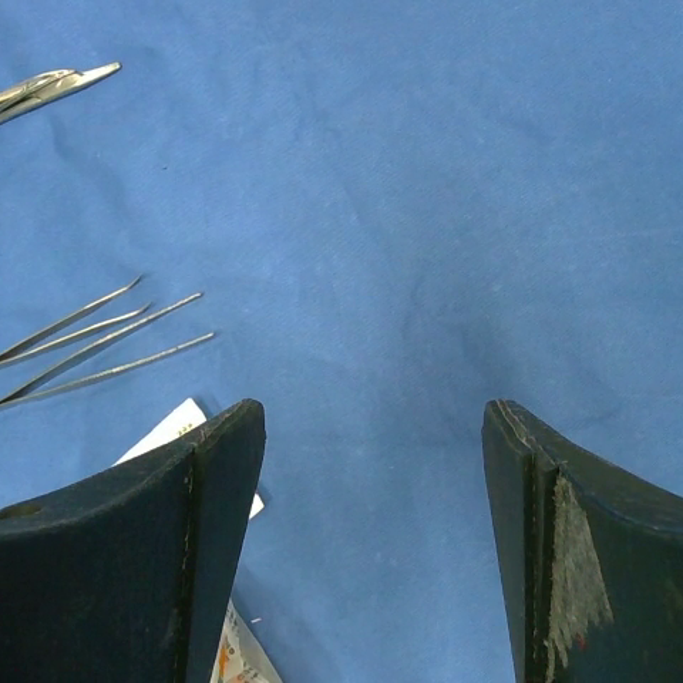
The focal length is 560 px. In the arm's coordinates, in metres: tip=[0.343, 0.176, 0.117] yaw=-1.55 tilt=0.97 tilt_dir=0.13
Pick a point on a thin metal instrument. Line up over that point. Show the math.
Thin metal instrument: at (49, 86)
Where the gripper would land: (410, 402)
Error right in the picture ≈ -0.176 m
Error up in the picture ≈ 0.152 m
Picture right, in the arm's axes = (cos(yaw), sin(yaw)) = (cos(-1.55), sin(-1.55)) = (0.021, -1.000)
Picture up, in the arm's axes = (-sin(yaw), cos(yaw)) = (1.000, 0.021)
Move = error right × picture right + error up × picture up = -0.176 × (0.021, -1.000) + 0.152 × (1.000, 0.021) = (0.148, 0.179) m
New position = tip + move = (0.343, 0.176) + (0.148, 0.179) = (0.491, 0.355) m
Distance to move = √(0.148² + 0.179²) = 0.232 m
Already lined up (within 0.02 m)? 0.232 ≥ 0.02, so no
